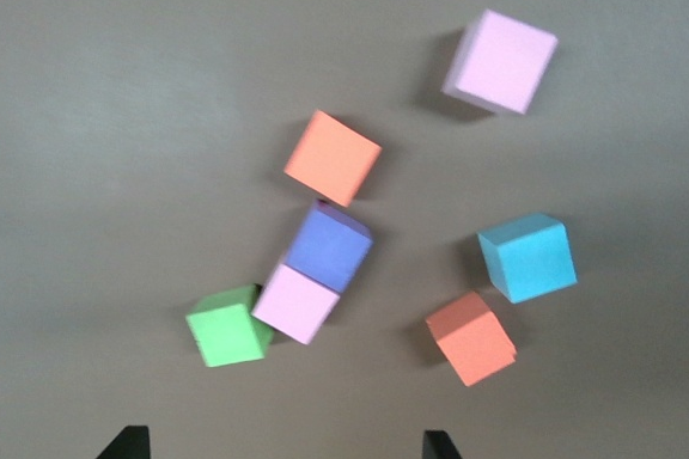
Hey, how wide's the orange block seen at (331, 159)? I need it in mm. roughly 63 mm
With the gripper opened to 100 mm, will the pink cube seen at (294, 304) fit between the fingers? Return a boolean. True
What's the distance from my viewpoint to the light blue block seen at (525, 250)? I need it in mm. Somewhere near 413 mm.
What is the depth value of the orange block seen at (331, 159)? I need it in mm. That's 396 mm.
